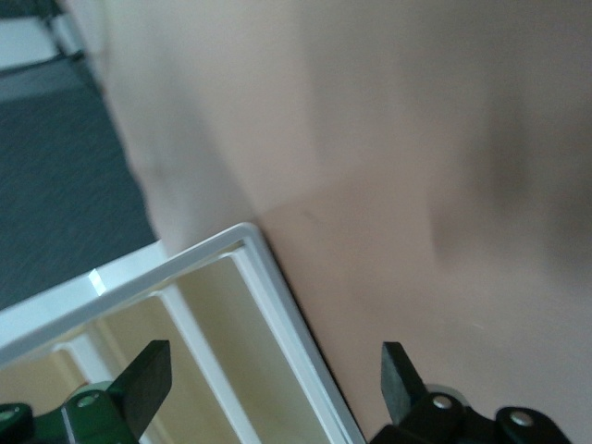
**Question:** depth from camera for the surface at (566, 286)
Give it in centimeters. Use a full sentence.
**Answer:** In this image, the depth of the surface at (566, 286) is roughly 13.1 cm.

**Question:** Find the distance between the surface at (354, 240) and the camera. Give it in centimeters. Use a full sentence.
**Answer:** The depth of the surface at (354, 240) is 22.0 cm.

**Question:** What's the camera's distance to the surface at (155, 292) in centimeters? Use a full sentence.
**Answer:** In this image, the depth of the surface at (155, 292) is roughly 26.8 cm.

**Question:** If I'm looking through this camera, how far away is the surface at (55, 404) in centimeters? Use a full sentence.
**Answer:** Relative to the camera, the surface at (55, 404) sits at a depth of 29.2 cm.

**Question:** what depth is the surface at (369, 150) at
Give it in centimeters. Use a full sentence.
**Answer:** In this image, the depth of the surface at (369, 150) is roughly 18.0 cm.

